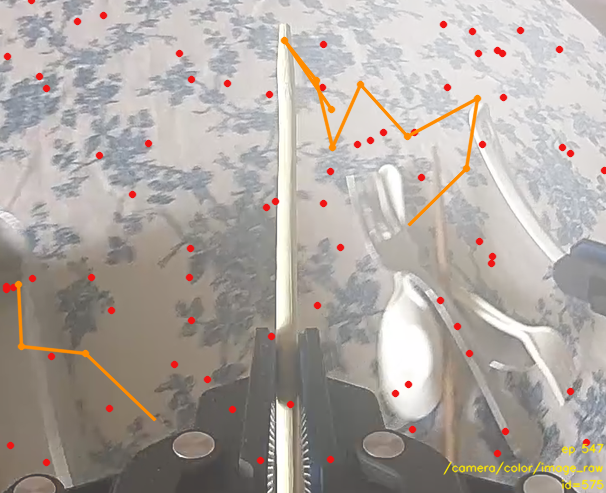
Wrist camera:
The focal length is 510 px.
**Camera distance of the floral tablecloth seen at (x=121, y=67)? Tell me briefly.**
Around 14.2 inches.

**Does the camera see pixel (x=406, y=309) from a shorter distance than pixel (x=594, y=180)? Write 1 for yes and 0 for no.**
1

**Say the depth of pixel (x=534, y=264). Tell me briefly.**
11.7 inches from the camera.

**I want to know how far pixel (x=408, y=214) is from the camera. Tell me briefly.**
Roughly 12.2 inches.

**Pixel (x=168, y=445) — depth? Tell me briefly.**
About 3.2 inches from the camera.

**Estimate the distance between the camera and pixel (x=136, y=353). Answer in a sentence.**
Its depth is about 9.6 inches.

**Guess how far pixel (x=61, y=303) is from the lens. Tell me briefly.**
9.9 inches.

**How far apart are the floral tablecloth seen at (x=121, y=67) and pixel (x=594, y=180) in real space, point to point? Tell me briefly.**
Just about 14.7 inches.

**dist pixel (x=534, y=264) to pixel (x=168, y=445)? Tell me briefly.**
~10.8 inches

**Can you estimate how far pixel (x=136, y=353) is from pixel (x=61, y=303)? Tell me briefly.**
About 2.0 inches, straight-line.

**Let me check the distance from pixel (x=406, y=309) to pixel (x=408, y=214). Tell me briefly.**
3.1 inches or so.

